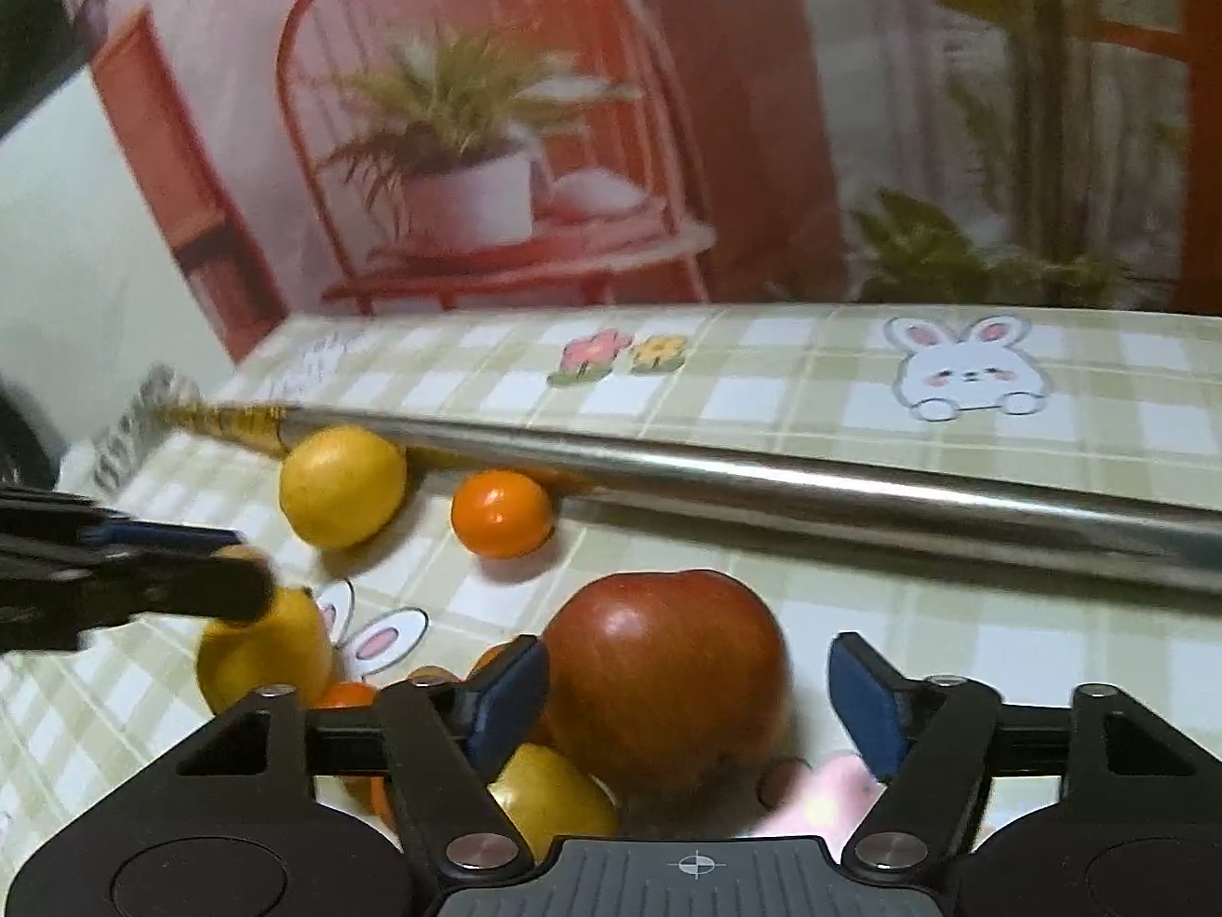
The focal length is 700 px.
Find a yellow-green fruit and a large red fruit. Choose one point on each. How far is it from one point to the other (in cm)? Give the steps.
Yellow-green fruit: at (340, 478), depth ~ 28.3 cm
Large red fruit: at (671, 680), depth ~ 16.7 cm
Offset across the image ~ 15.8 cm
Depth offset = 28.3 - 16.7 = 11.6 cm
Total distance = sqrt(offset across the image**2 + depth offset**2) = sqrt(15.8**2 + 11.6**2) = 19.6 cm
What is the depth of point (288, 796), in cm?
6.0
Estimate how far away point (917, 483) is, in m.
0.222
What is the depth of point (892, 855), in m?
0.058
